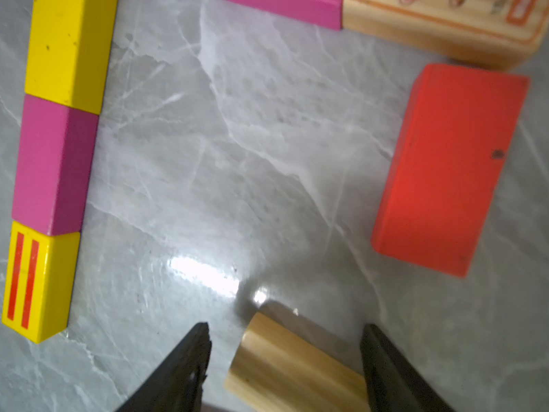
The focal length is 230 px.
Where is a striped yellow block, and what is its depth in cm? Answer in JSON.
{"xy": [41, 282], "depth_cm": 11.9}
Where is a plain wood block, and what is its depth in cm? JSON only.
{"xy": [290, 368], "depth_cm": 9.2}
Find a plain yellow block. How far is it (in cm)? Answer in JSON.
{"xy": [69, 49], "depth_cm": 10.4}
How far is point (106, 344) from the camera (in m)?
0.13
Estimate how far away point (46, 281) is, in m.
0.12
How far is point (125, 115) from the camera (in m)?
0.12
